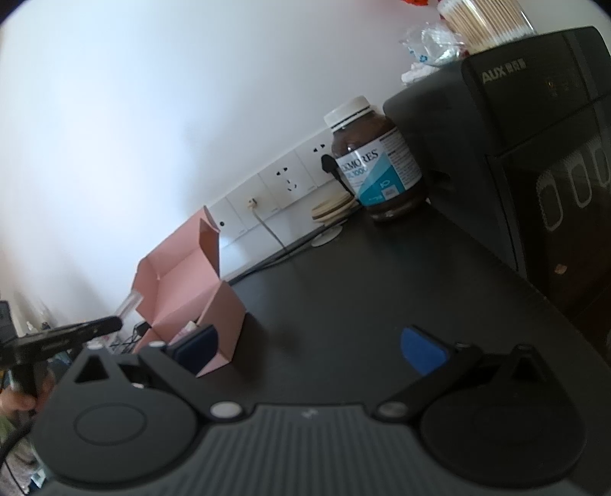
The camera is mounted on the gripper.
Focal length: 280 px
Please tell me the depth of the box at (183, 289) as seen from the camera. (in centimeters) 41.0 cm
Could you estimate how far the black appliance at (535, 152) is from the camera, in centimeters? 18.3 cm
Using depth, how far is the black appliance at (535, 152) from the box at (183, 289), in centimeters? 48.5 cm
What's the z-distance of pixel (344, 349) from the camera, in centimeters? 21.5 cm
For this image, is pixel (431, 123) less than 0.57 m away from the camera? yes
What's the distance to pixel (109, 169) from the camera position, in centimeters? 55.6 cm
